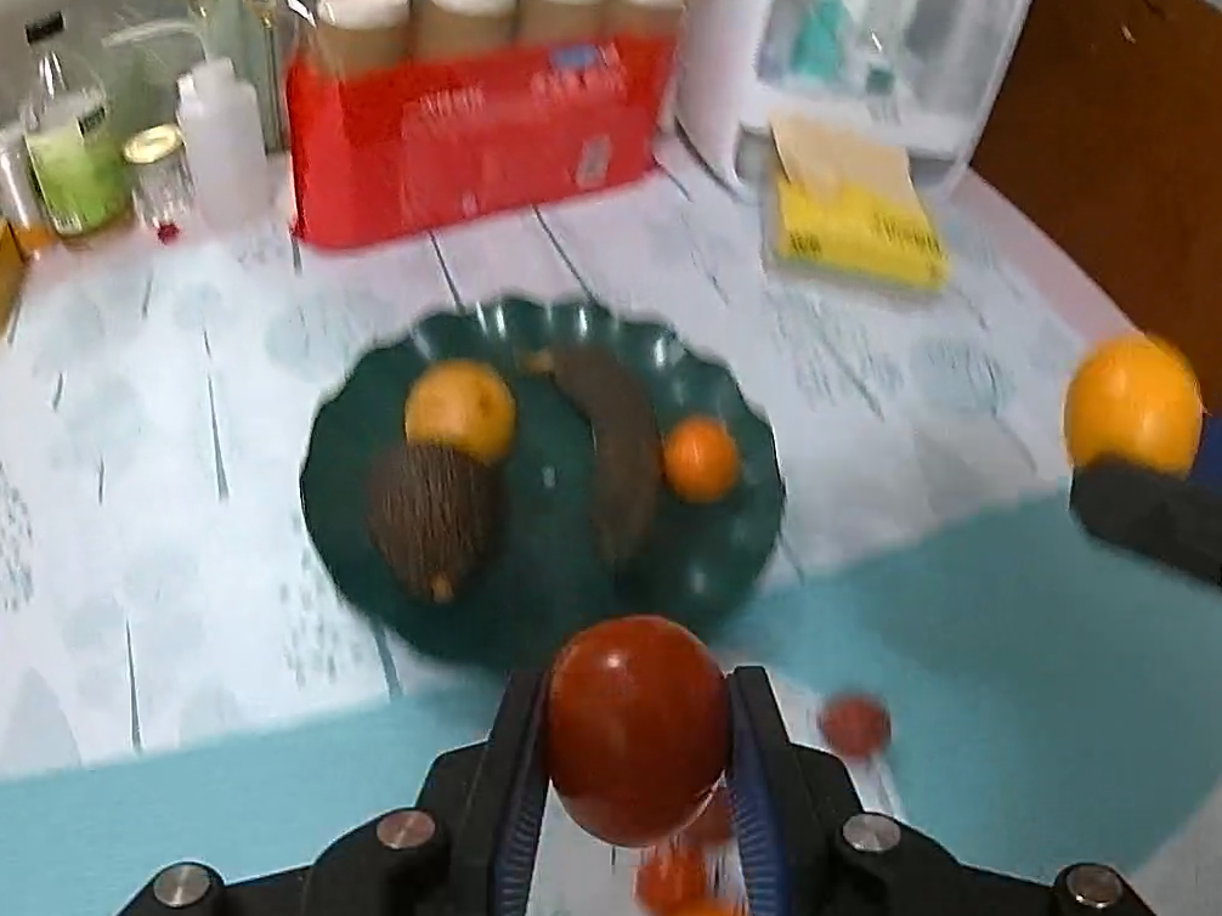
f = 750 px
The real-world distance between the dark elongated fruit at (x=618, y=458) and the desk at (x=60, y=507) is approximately 316 millimeters.
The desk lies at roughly 333 millimeters from the camera.
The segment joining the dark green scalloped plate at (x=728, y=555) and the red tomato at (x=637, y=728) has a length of 258 millimeters.
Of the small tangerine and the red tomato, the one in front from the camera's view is the red tomato.
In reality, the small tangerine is 40 millimeters wide.
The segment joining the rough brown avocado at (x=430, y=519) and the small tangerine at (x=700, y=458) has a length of 136 millimeters.
